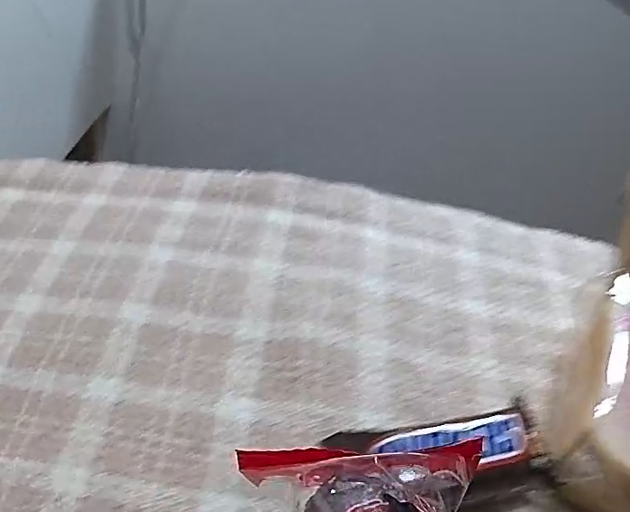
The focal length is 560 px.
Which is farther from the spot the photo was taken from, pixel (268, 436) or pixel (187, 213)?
pixel (187, 213)
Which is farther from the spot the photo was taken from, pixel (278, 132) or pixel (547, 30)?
pixel (278, 132)
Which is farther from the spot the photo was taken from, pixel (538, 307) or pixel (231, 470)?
pixel (538, 307)
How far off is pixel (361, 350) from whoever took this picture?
21.4 centimetres
